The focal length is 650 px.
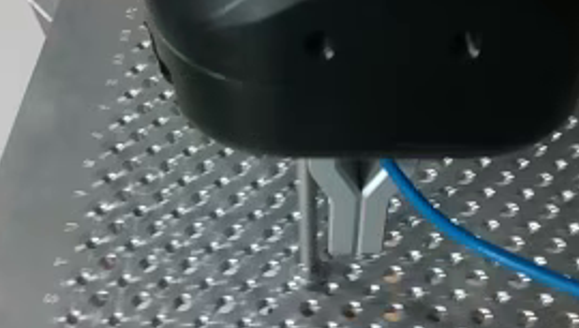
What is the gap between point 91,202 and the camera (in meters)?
0.34

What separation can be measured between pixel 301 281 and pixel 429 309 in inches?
2.46

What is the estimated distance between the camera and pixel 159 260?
323 millimetres

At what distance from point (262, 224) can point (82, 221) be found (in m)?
0.09

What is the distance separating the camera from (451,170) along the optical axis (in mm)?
346

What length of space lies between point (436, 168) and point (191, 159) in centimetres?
13.2

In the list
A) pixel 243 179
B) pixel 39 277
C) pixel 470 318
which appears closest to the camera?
pixel 470 318

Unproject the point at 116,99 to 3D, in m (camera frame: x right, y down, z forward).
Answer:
(-0.100, -0.037, 0.385)

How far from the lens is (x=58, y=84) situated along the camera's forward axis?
394mm

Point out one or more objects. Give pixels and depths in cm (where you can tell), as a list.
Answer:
- blue cable (543, 275)
- thin post (307, 226): 27.7 cm

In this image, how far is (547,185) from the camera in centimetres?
33.9

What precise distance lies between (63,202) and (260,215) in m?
0.10

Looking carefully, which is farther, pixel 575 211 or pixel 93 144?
pixel 93 144

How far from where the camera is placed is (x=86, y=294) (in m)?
0.31

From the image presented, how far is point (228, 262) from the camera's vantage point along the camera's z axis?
0.32 metres

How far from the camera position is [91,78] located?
0.40 meters

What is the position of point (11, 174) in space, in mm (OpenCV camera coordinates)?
(-149, 6, 357)

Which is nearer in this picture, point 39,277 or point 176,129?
point 39,277
